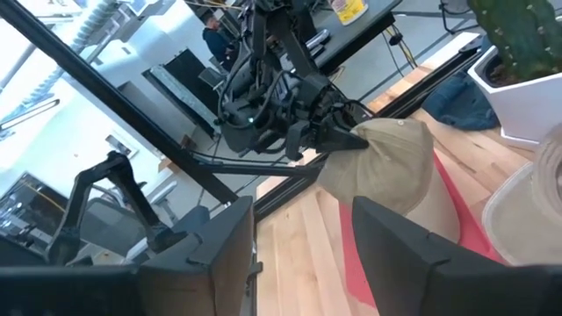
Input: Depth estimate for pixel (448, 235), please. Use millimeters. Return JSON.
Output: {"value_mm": 381}
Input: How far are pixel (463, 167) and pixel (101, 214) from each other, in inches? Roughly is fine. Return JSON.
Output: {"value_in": 77}
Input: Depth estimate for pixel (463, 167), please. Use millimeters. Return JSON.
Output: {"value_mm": 489}
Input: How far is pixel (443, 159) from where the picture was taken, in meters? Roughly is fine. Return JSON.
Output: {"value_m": 0.53}
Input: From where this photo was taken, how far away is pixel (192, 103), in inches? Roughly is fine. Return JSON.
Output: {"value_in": 211}
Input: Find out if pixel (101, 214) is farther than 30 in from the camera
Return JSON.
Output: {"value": true}
